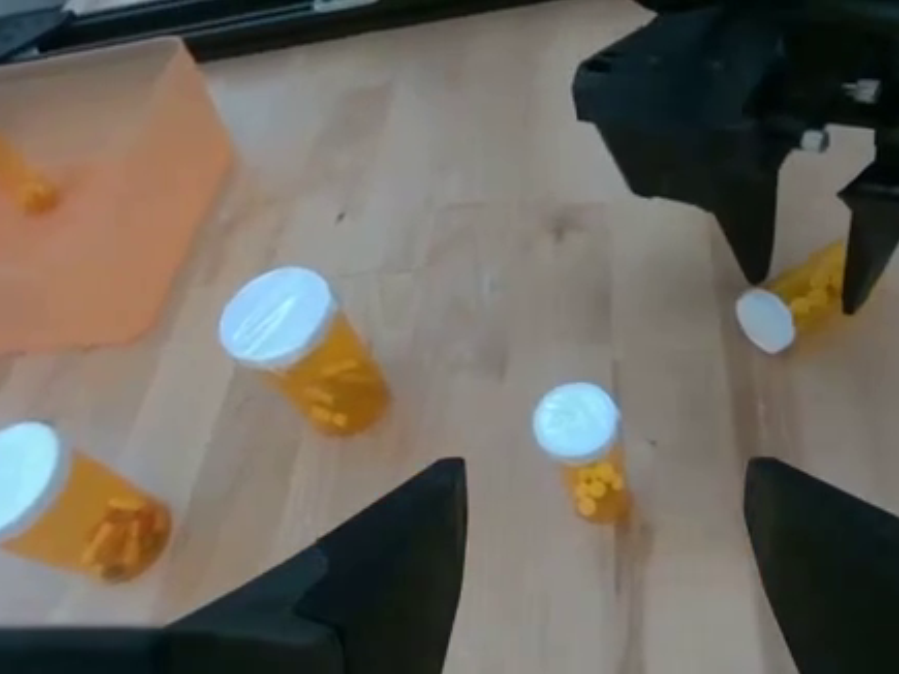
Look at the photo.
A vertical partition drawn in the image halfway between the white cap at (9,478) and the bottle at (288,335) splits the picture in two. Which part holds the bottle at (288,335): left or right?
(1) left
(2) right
2
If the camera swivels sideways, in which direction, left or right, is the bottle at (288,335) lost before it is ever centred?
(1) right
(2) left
1
